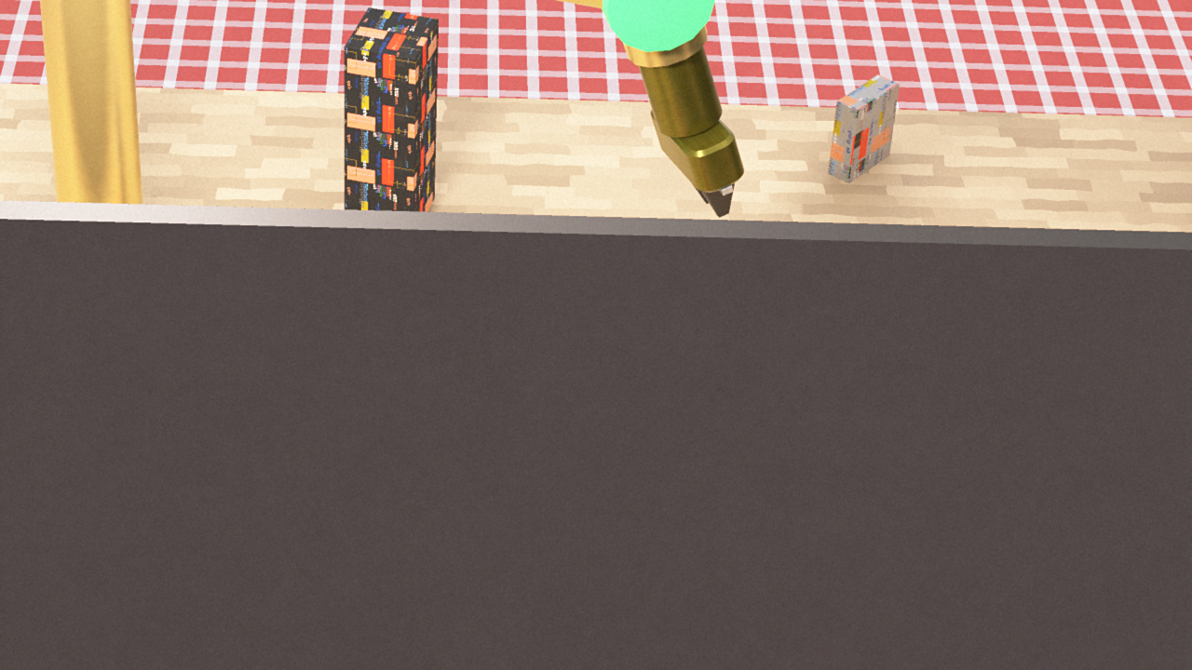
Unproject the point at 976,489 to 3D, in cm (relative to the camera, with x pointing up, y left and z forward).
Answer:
(-10.5, -25.8, 187.7)

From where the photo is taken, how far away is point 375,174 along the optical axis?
2.59 m

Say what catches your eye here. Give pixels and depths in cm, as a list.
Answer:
- box (390,113): 254.2 cm

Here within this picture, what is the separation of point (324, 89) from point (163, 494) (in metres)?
2.18

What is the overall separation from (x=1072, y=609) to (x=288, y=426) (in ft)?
1.86

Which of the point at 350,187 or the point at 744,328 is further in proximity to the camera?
the point at 350,187

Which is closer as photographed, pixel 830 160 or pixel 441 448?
pixel 441 448

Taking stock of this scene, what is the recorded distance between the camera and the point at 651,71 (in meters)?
2.34

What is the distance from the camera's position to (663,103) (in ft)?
7.74

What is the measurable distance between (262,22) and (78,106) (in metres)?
1.95

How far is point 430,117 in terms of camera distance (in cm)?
260.2

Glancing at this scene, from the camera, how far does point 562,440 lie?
1840 mm

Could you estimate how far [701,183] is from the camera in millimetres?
2371

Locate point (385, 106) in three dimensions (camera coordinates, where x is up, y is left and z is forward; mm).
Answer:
(210, 194, 2540)

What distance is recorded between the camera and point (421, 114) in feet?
8.41

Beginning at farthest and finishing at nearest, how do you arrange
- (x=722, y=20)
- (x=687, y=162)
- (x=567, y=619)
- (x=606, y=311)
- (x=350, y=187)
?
(x=722, y=20), (x=350, y=187), (x=687, y=162), (x=567, y=619), (x=606, y=311)

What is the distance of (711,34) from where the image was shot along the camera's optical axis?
4.17 m

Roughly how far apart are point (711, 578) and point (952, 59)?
7.716 ft
